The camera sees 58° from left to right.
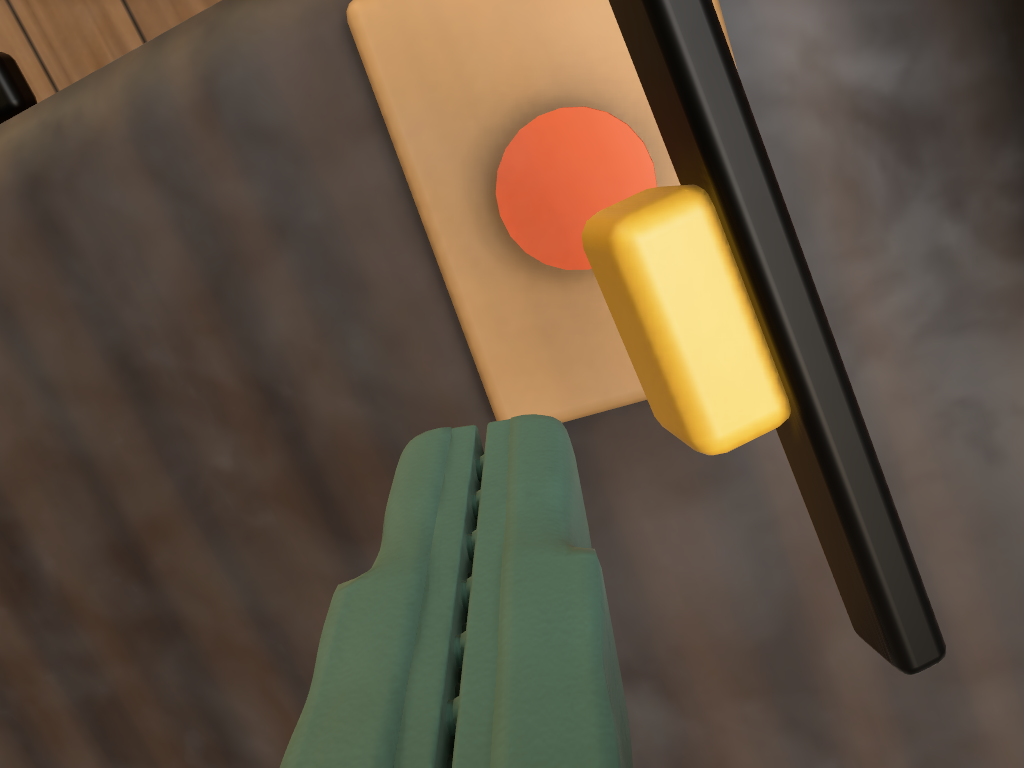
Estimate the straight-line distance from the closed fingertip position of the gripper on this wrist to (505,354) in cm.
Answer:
14.0

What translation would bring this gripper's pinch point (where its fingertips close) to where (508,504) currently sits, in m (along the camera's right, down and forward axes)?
(0.001, 0.007, -0.042)

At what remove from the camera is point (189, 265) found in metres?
0.306

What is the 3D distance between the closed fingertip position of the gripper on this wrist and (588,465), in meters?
0.164

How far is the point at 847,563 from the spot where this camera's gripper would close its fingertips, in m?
0.070

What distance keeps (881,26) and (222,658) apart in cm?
31.3

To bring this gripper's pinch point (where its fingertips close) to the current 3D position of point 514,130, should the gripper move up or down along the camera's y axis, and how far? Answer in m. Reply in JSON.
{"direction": "up", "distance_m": 0.079}

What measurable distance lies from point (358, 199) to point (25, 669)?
0.806 ft

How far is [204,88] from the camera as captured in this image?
11.30 inches

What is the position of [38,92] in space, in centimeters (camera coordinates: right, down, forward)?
(-56.1, -34.5, 109.4)

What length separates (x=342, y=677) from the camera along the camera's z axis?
0.083m

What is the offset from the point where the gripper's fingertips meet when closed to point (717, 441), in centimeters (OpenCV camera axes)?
(3.6, 0.3, 1.0)

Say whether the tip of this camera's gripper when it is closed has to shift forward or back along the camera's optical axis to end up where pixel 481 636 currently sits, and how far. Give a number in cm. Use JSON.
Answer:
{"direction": "back", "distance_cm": 6.1}

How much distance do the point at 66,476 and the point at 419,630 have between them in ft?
0.980

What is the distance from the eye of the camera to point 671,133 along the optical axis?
0.498ft

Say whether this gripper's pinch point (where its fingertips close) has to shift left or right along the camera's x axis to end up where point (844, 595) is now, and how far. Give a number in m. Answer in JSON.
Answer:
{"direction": "right", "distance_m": 0.065}

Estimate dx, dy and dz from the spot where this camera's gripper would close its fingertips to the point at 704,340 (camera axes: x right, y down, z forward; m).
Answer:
(0.033, -0.014, 0.005)

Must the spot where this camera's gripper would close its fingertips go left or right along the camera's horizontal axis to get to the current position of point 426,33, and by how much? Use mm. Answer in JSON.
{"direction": "left", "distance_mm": 22}

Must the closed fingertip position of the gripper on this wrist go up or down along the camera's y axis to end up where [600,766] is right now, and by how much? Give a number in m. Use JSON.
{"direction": "down", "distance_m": 0.022}

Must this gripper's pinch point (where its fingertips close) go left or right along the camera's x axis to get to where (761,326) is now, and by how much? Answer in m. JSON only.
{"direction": "right", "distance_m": 0.043}
